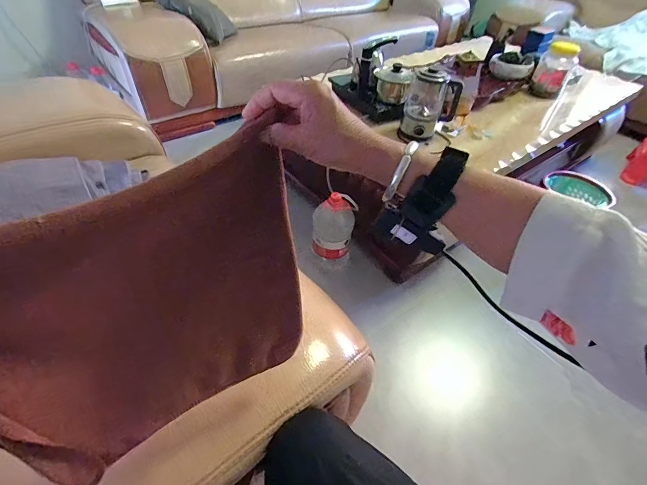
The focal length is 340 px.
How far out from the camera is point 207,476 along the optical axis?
432 mm

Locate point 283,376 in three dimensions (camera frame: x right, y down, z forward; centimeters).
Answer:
(-5.9, 19.8, 50.6)

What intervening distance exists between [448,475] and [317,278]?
0.824 m

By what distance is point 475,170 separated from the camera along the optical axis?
4.732ft

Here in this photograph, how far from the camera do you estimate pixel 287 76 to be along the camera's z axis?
204.5 cm

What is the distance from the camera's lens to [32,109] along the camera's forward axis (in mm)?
1468

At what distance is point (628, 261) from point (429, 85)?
1210mm

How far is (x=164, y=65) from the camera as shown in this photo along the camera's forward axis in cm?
184.9

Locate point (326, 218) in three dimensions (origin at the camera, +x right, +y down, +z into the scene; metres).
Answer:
(0.010, -0.095, 1.374)

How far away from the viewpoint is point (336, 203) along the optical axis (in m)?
1.296

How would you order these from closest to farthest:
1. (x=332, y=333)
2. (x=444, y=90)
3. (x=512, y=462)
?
1. (x=332, y=333)
2. (x=512, y=462)
3. (x=444, y=90)

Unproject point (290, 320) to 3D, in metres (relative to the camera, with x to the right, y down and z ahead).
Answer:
(-0.041, 0.097, 0.426)

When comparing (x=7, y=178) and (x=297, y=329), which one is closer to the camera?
(x=297, y=329)

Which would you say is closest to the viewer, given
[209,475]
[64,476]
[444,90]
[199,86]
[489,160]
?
[64,476]

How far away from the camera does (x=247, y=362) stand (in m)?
0.427

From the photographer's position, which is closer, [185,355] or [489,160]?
[185,355]

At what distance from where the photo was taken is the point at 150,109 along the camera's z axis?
76.03 inches

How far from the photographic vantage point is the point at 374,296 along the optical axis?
4.568 ft

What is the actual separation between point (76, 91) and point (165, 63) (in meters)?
0.555

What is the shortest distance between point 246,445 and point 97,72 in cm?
252.9

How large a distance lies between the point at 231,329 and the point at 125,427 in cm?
14.1

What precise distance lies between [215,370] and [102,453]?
0.128 metres

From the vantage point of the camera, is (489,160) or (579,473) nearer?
(579,473)
